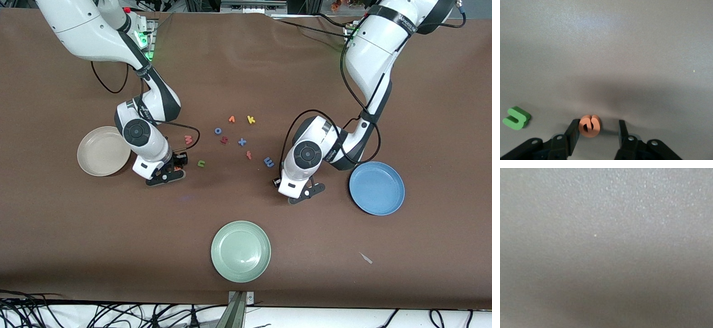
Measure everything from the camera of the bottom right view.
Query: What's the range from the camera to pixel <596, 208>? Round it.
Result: The z-distance from the camera to pixel <596, 208> is 15 cm.
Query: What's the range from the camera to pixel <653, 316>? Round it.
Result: The z-distance from the camera to pixel <653, 316> is 15 cm.
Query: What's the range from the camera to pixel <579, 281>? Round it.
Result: The z-distance from the camera to pixel <579, 281> is 15 cm.
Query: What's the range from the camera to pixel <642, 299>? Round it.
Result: The z-distance from the camera to pixel <642, 299> is 15 cm.
